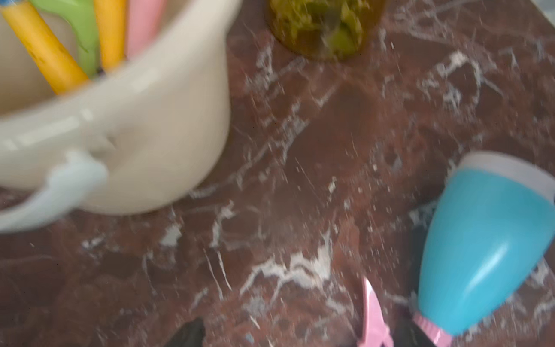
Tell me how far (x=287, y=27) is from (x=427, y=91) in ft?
0.591

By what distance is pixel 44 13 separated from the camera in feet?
0.749

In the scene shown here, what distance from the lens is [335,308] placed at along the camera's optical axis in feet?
0.835

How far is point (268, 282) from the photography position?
25.9cm

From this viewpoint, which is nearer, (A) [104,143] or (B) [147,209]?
(A) [104,143]

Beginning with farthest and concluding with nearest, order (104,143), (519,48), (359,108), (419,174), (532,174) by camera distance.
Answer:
(519,48) > (359,108) > (419,174) > (532,174) > (104,143)

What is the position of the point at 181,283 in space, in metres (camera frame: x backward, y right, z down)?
(-0.256, -0.081, 0.088)

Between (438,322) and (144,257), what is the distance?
25.0 centimetres

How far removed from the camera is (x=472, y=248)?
0.693 feet

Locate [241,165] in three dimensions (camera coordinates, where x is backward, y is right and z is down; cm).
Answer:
(-29.3, -3.5, -0.7)

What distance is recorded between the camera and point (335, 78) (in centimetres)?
33.3

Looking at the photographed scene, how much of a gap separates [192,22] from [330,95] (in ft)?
0.761

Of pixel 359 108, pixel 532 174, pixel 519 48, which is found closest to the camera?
pixel 532 174

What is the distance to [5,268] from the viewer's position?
0.254 meters

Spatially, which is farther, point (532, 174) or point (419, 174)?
point (419, 174)

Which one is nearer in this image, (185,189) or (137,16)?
(137,16)

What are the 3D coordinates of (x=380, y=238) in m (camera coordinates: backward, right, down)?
(-0.276, 0.101, 0.060)

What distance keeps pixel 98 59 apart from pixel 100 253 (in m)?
0.156

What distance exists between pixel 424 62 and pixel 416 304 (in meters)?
0.266

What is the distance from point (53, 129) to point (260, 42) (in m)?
0.283

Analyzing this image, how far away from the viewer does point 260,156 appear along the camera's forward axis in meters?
0.297

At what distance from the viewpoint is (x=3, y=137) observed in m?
0.097

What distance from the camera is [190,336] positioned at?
8.9 cm
